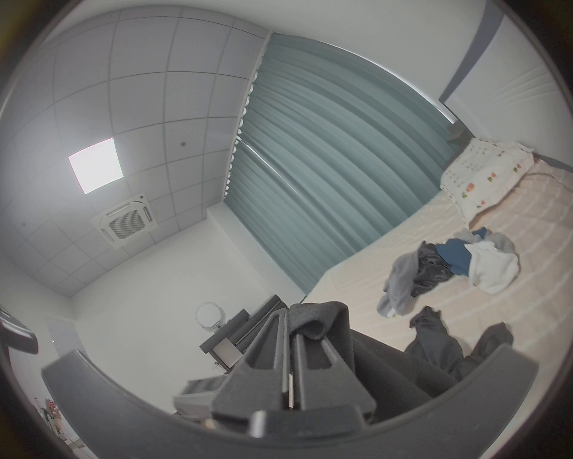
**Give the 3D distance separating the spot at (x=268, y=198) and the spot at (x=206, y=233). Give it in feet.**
~6.0 feet

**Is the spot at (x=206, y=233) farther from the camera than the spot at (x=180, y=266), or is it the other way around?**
the spot at (x=206, y=233)

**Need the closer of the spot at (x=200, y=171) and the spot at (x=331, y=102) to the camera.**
the spot at (x=331, y=102)

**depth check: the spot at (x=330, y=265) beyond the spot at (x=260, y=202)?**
no

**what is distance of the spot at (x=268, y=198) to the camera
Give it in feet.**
~8.1 feet

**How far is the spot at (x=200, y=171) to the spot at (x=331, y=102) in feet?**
~7.3 feet

